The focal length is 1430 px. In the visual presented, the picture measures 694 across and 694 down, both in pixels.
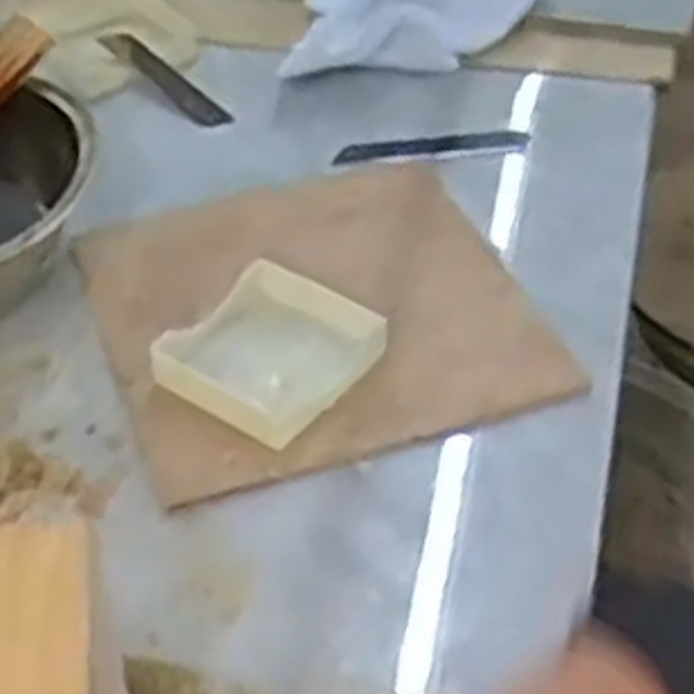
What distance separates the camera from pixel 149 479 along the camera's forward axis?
56.2 centimetres

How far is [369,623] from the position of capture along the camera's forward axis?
1.663ft

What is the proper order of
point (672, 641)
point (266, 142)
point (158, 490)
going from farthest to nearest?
point (266, 142)
point (158, 490)
point (672, 641)

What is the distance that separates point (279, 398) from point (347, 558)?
0.286 ft

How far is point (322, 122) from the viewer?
2.451ft

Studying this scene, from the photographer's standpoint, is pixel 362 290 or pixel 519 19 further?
pixel 519 19

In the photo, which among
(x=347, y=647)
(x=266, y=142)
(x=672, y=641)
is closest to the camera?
(x=672, y=641)

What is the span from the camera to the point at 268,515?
1.787 feet

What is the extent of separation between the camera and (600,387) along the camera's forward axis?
59.2 cm

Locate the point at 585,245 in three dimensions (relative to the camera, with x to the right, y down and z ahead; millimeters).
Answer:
(112, -48, 677)

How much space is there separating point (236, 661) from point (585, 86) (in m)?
0.402

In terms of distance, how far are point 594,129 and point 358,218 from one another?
14.2cm

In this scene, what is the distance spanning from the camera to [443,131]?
2.409 ft

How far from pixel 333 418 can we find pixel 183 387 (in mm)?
64

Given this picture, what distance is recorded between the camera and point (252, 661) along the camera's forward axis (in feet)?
1.651

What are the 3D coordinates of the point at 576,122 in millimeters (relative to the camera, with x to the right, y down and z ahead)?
(119, -117, 744)

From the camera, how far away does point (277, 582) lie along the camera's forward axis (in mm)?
523

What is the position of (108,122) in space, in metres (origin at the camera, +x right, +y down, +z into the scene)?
(-0.127, -0.120, 0.756)

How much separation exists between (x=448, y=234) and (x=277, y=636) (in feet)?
0.809

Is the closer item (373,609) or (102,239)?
(373,609)

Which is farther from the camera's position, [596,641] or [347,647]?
[347,647]

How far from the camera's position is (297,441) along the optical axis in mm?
571

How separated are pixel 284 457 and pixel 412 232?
16.4 cm
